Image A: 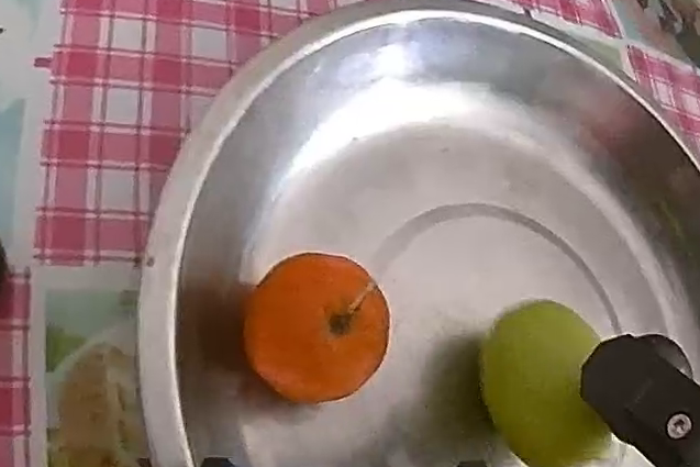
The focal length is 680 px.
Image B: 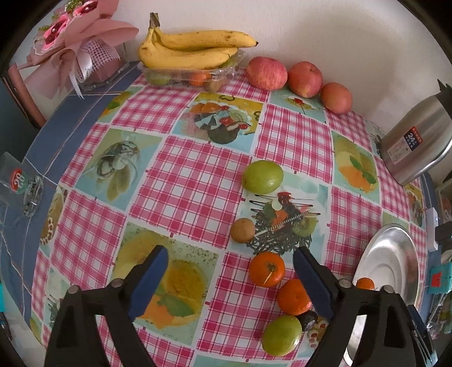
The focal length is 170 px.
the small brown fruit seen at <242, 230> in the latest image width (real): 26 millimeters
